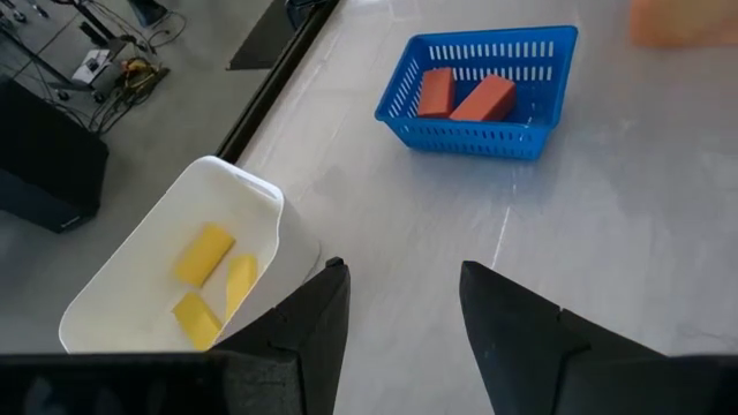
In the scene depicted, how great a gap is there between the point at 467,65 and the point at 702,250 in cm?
25.0

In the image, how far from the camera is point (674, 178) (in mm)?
274

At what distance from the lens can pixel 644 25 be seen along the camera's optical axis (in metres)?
0.324

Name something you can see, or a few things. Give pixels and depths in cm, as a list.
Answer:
- white tub (248, 235): 39.2 cm

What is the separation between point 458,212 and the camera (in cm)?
32.2

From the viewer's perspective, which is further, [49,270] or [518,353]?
[49,270]

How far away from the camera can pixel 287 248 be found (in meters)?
0.303

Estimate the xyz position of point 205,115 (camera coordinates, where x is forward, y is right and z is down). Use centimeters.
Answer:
(219.3, -98.3, -56.2)

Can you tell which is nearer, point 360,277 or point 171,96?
point 360,277

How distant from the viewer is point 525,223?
297 mm

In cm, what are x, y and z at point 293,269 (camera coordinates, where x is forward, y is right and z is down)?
(32.2, -6.8, 5.0)

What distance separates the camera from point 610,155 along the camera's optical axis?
300mm

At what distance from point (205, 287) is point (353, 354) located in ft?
0.585

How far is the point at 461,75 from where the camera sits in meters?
0.388

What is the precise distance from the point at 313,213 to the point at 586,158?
252 mm

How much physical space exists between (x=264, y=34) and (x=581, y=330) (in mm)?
2733

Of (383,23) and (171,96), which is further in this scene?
(171,96)

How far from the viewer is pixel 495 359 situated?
8.2cm
